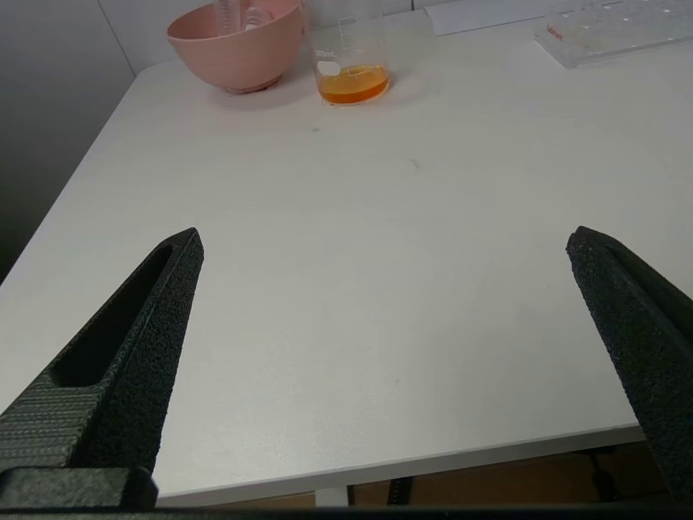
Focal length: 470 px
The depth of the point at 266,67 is 19.2 in.
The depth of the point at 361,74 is 17.0 in.
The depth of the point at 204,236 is 13.6 in.
